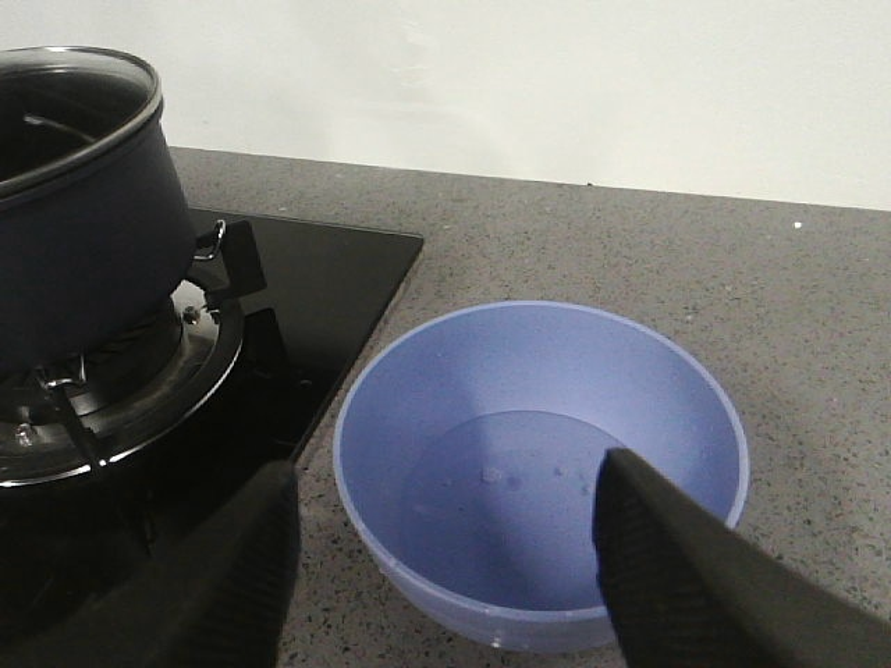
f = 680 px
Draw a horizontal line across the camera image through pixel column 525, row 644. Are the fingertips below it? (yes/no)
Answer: No.
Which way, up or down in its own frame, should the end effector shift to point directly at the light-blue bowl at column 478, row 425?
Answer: In the tool frame, the vertical direction toward the light-blue bowl at column 478, row 425 is down.
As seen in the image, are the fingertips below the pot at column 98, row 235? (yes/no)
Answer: Yes.
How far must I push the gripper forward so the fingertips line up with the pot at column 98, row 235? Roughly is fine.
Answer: It's 18 cm.
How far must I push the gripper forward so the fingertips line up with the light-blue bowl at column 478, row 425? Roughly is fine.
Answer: It's 19 cm.
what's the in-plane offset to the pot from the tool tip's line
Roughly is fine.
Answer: Correction is 14 cm to the left and 0 cm up.
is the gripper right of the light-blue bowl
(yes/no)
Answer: no
